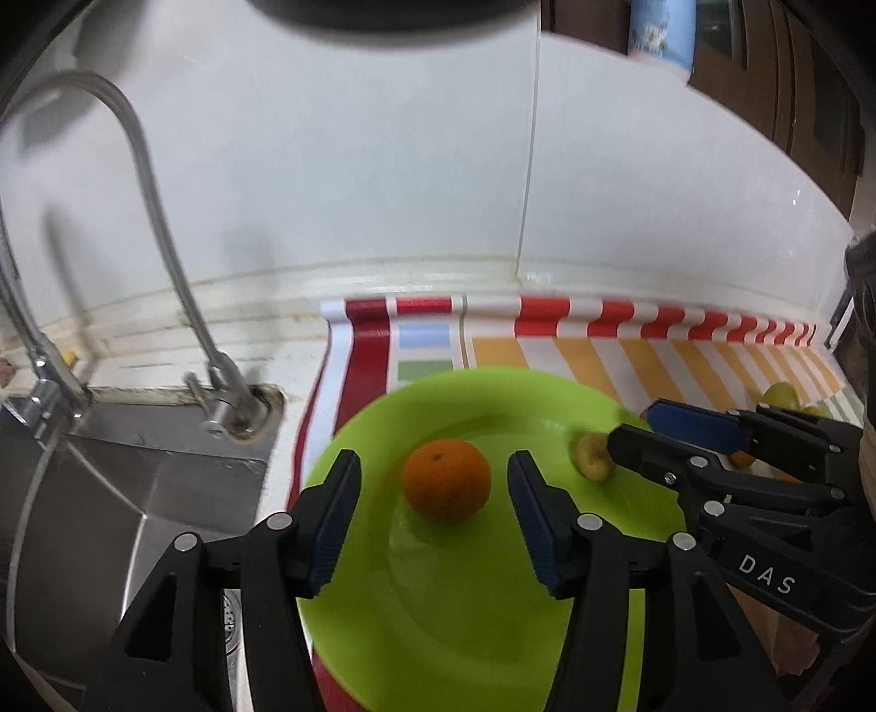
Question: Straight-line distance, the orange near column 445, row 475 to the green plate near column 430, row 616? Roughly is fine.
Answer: A string stretched from the orange near column 445, row 475 to the green plate near column 430, row 616 would measure 3 inches.

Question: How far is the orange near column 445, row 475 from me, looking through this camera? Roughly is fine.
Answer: Measured from the camera, the orange near column 445, row 475 is 5 inches away.

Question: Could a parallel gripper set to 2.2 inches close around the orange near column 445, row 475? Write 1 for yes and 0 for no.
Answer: 1

